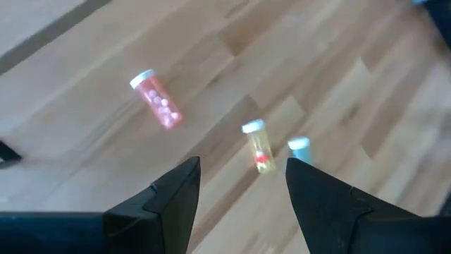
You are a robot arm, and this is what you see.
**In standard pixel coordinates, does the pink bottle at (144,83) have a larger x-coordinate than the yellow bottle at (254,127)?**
No.

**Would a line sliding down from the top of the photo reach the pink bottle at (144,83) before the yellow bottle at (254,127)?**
Yes.

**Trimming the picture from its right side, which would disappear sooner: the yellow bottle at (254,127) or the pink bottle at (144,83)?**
The yellow bottle.

